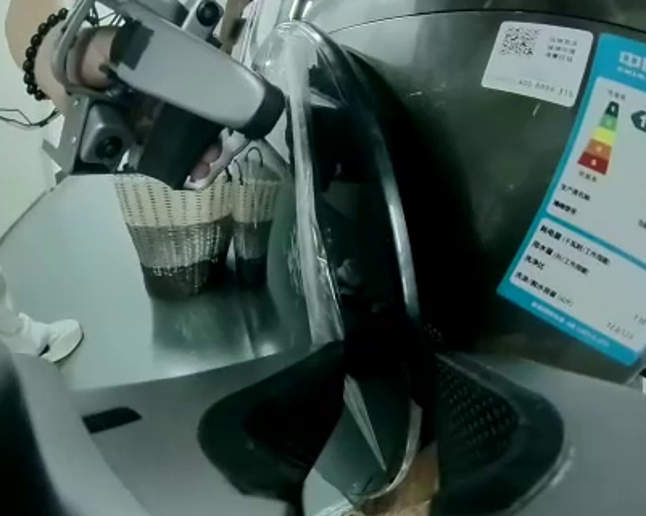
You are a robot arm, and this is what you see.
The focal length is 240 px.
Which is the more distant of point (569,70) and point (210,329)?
point (210,329)
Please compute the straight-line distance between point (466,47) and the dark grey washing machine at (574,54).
4.8 centimetres
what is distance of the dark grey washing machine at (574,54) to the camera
3.7 centimetres
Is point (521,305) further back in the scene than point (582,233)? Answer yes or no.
yes
